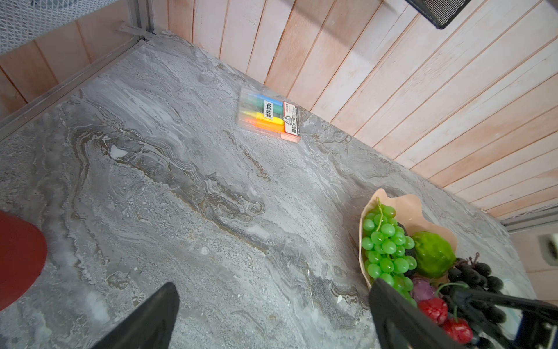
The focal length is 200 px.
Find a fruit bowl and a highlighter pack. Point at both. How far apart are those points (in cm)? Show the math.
Fruit bowl: pixel (407, 206), depth ≈ 37.1 cm
Highlighter pack: pixel (270, 117), depth ≈ 40.0 cm
Offset across the image ≈ 31.0 cm
Depth offset = 40.0 - 37.1 = 2.9 cm
Total distance = sqrt(offset across the image^2 + depth offset^2) = sqrt(31.0^2 + 2.9^2) = 31.1 cm
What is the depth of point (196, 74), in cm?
40.0
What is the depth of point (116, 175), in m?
0.261
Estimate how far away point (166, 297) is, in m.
0.085
